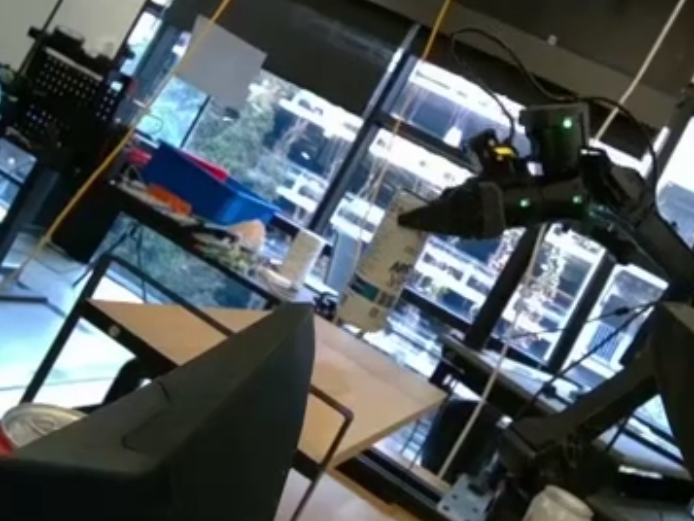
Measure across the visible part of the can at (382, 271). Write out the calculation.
Real size ~ 15.3 cm
Opposite edges: (356, 327), (418, 199)
Apparent size = sqrt((418 - 356)**2 + (327 - 199)**2) = 142 px
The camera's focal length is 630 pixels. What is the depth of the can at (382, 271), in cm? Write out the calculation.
Distance = focal length * real size / apparent size = 630 * 15.3 / 142 = 67.9 cm
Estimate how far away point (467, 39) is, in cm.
351.9
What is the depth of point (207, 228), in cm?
233.4
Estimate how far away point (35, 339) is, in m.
2.650
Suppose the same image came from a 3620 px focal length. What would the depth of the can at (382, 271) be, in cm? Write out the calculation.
Distance = focal length * real size / apparent size = 3620 * 15.3 / 142 = 390.0 cm
